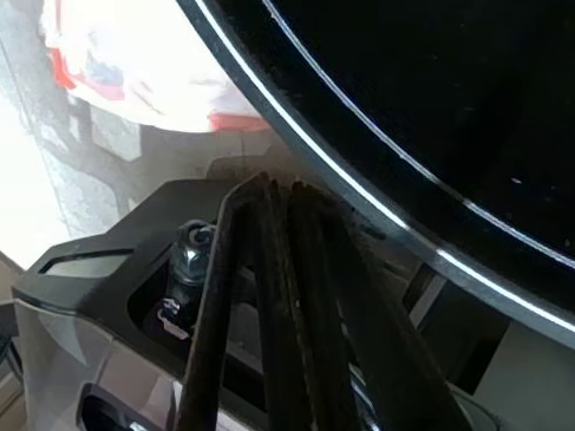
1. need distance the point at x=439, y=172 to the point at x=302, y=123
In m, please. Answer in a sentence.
The point at x=302, y=123 lies at a distance from the point at x=439, y=172 of about 0.04 m.
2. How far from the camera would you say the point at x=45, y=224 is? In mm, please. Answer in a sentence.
Along the camera's viewing axis, the point at x=45, y=224 is 1050 mm out.
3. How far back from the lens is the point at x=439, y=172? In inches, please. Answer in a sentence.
The distance between the lens and the point at x=439, y=172 is 8 in.
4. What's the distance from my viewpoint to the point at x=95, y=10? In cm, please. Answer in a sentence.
In camera coordinates, the point at x=95, y=10 has a depth of 43 cm.
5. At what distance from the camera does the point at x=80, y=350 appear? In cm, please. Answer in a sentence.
In camera coordinates, the point at x=80, y=350 has a depth of 46 cm.
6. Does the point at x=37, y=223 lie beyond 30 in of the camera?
Yes
